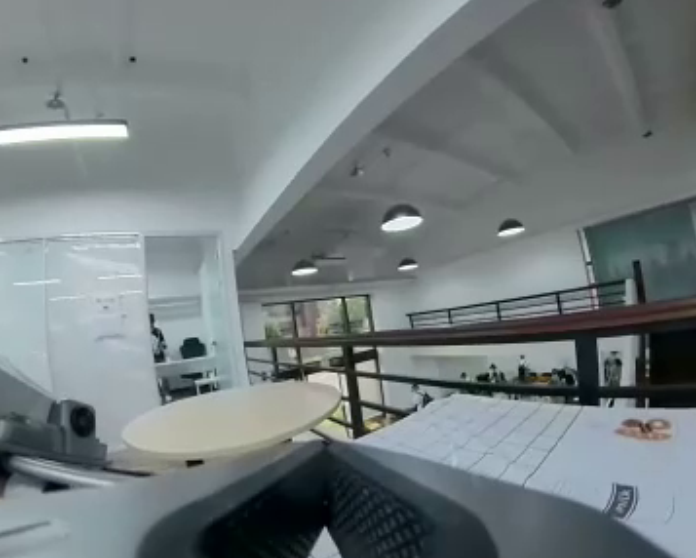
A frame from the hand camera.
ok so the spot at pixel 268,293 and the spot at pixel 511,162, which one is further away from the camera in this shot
The spot at pixel 268,293 is deeper.
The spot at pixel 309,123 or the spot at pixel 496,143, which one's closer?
Closer: the spot at pixel 309,123
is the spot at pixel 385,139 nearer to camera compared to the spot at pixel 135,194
No.
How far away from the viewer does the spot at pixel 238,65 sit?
2.52 meters from the camera.
